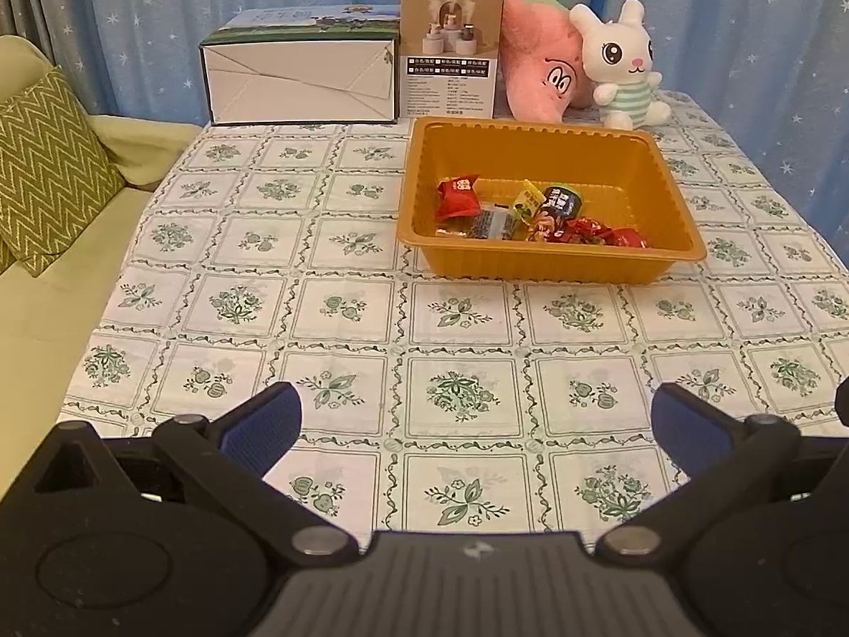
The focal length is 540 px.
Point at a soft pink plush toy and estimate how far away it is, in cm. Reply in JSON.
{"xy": [540, 45], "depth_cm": 68.5}
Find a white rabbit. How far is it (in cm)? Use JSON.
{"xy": [616, 48], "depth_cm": 65.4}
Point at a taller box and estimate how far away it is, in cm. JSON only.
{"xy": [448, 19], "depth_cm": 63.4}
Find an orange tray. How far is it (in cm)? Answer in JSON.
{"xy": [620, 174], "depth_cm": 59.6}
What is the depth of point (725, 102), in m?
0.93
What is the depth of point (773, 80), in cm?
87.7
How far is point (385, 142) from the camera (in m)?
0.66
